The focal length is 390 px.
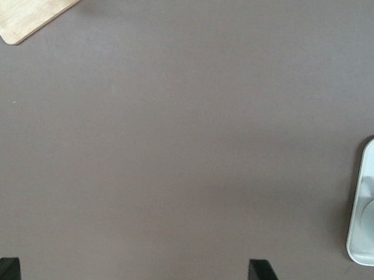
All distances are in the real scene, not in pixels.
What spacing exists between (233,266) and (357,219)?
0.220 metres

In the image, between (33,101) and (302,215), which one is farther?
(302,215)

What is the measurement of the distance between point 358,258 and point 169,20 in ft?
1.646

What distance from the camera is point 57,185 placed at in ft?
2.075

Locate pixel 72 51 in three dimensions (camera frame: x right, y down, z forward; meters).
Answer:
(-0.183, -0.142, 0.600)

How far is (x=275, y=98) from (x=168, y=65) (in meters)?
0.177

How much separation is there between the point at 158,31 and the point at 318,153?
0.324m

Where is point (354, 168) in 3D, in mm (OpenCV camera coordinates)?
(272, 46, 648)

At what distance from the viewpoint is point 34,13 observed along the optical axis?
0.581m

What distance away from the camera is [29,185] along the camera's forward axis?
63.1 cm

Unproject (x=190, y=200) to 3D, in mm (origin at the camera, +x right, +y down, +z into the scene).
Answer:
(5, 100, 645)

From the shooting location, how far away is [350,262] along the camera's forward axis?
0.674 meters

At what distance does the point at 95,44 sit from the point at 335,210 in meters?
0.478

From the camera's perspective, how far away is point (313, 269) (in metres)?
0.673

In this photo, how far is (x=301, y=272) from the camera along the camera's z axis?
673mm

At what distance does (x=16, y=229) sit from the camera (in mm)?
642

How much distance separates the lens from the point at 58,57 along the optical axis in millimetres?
600

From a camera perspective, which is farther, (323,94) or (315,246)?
(315,246)

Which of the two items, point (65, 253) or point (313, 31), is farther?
point (65, 253)

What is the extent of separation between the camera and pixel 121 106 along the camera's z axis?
61.7cm

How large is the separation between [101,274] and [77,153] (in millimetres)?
217
